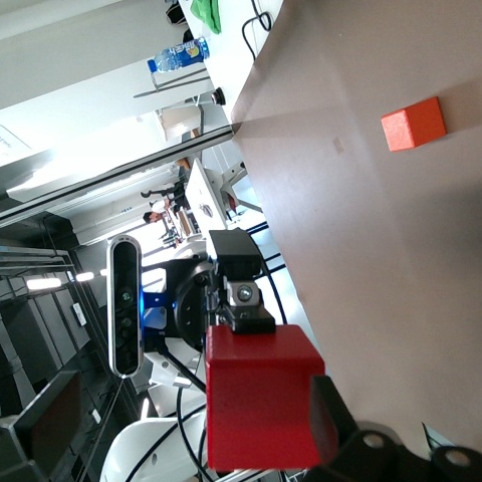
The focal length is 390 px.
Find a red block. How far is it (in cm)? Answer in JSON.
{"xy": [417, 125], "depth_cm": 47.2}
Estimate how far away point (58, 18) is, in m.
2.256
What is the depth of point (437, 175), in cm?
52.2
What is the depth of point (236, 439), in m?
0.193
